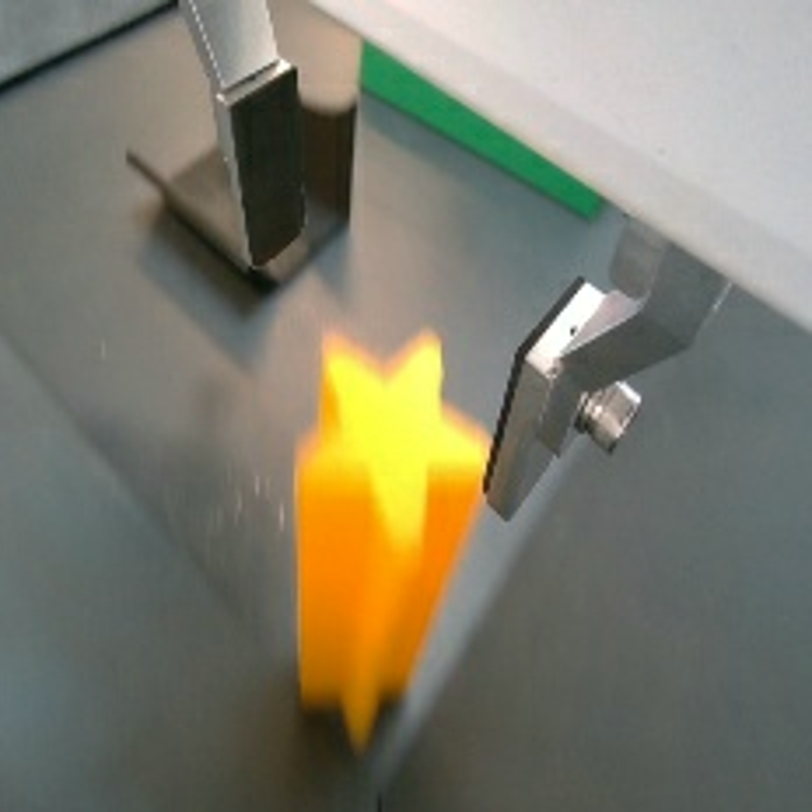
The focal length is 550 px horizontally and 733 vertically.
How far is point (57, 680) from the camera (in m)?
0.188
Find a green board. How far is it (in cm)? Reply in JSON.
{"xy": [383, 75], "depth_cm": 48.3}
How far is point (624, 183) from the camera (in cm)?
7.2
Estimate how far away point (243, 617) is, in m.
0.279
